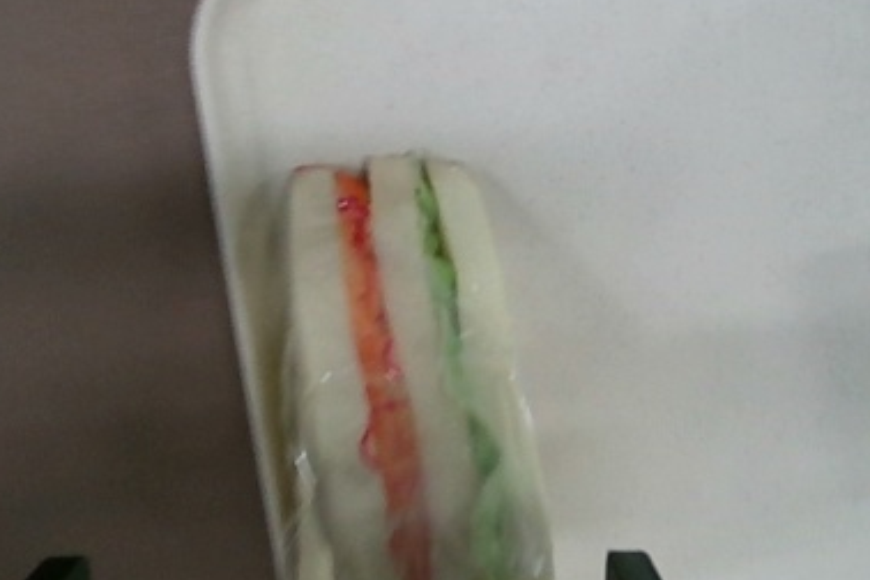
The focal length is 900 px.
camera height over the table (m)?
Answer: 0.245 metres
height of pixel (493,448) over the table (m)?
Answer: 0.067 metres
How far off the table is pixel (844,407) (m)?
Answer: 0.000 metres
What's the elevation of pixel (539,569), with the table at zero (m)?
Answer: 0.078 metres
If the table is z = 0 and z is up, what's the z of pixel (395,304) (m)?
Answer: 0.043 metres
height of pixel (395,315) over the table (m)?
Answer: 0.045 metres
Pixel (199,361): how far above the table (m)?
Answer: 0.000 metres
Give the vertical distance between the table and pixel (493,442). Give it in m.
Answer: 0.066 metres
